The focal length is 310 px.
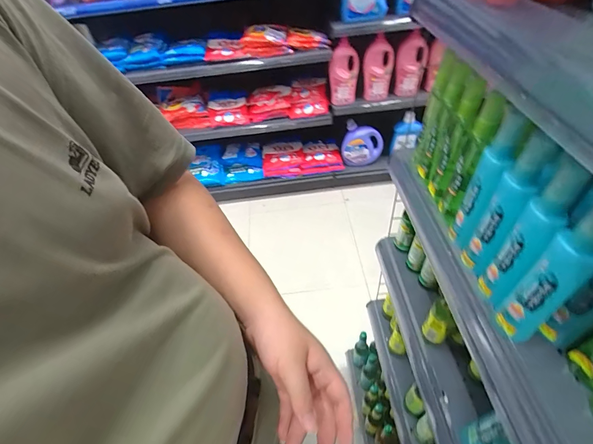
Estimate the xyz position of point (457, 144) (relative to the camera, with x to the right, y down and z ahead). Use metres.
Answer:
(0.204, -0.098, 0.399)

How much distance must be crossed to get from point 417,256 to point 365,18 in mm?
1169

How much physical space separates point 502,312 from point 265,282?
0.242 m

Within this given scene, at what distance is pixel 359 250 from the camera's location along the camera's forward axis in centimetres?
183.8

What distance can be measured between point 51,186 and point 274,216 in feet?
5.909

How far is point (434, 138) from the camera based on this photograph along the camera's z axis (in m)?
0.428

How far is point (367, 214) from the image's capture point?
1819mm

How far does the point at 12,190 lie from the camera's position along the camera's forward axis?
0.514 feet

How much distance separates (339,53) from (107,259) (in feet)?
4.899

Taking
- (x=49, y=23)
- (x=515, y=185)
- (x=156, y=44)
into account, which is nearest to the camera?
(x=49, y=23)

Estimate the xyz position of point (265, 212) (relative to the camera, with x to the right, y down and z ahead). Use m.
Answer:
(-0.193, -0.062, 1.977)

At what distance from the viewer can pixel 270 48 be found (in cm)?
136.2

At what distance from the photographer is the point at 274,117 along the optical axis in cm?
164.0

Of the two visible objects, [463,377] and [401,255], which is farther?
[401,255]

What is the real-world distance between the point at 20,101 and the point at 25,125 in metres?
0.015

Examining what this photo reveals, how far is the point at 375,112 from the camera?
5.610ft

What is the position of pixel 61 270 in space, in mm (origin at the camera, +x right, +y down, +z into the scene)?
(-128, 27, 171)

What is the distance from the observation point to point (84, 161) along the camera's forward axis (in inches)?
7.93

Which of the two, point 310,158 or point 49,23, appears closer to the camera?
point 49,23

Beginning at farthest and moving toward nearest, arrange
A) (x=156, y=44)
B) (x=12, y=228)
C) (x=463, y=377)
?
(x=156, y=44) → (x=463, y=377) → (x=12, y=228)

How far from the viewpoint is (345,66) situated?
147.6 cm

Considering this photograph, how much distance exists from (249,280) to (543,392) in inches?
11.69

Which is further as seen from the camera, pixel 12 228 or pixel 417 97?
pixel 417 97
